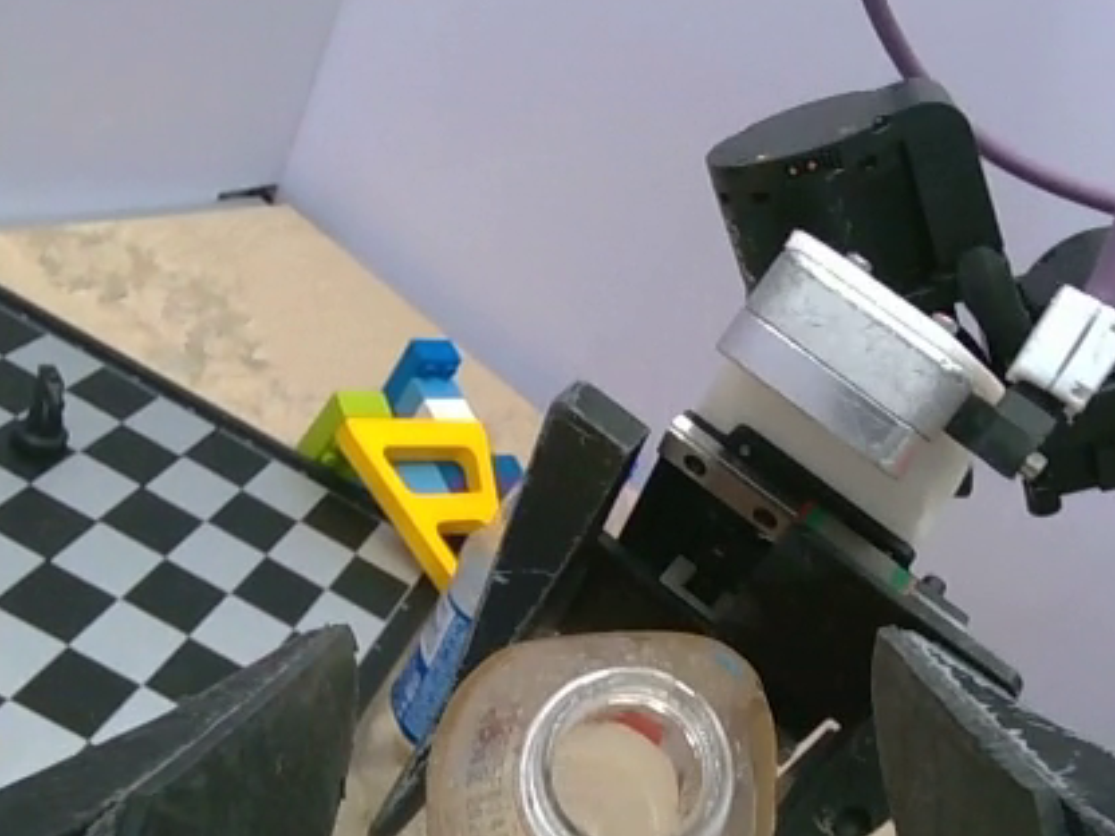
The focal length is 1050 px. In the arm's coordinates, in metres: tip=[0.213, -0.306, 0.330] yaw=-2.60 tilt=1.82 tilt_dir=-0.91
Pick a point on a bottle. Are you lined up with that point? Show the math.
Bottle: pixel (601, 783)
Spot straight below the gripper: (556, 743)
Error right in the picture ≈ 0.008 m
Error up in the picture ≈ -0.004 m
Picture right, in the arm's axes = (cos(yaw), sin(yaw)) = (cos(-2.60), sin(-2.60)) = (-0.857, -0.516)
Picture up, in the arm's axes = (-sin(yaw), cos(yaw)) = (0.516, -0.857)
Move = error right * picture right + error up * picture up = 0.008 * (-0.857, -0.516) + (-0.004) * (0.516, -0.857) = (-0.009, -0.001) m
Target = tip + move = (0.213, -0.306) + (-0.009, -0.001) = (0.204, -0.307) m
Length of the move = sqrt((-0.009)^2 + (-0.001)^2) = 0.009 m
Lined up (within 0.02 m)? 0.009 < 0.02, so yes
